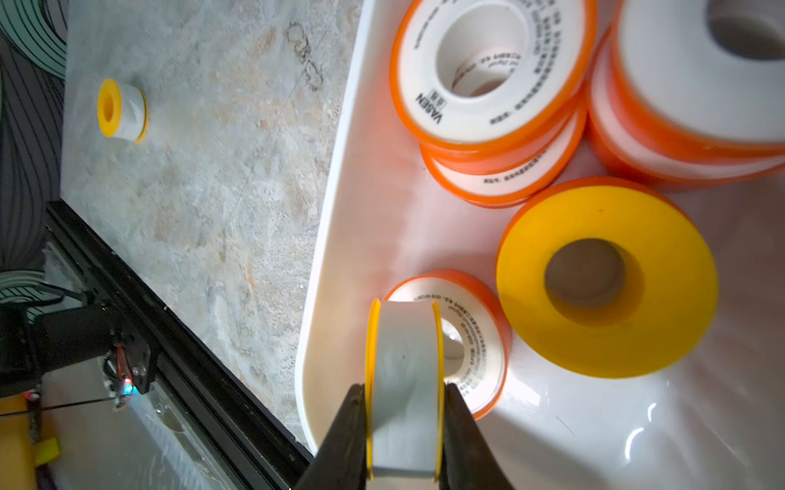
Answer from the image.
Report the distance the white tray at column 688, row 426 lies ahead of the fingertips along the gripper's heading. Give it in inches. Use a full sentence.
The forward distance from the fingertips along the approach axis to the white tray at column 688, row 426 is 0.4 inches.
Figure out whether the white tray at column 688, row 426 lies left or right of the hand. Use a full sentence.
Relative to my fingers, the white tray at column 688, row 426 is on my right.
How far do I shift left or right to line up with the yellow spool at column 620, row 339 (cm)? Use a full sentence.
To be in line with the yellow spool at column 620, row 339, the fingertips should slide 6.8 centimetres to the right.
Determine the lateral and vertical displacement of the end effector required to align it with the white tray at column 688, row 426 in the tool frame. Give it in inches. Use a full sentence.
The alignment correction needed for the white tray at column 688, row 426 in the gripper's own frame is 4.8 inches to the right and 1.2 inches down.
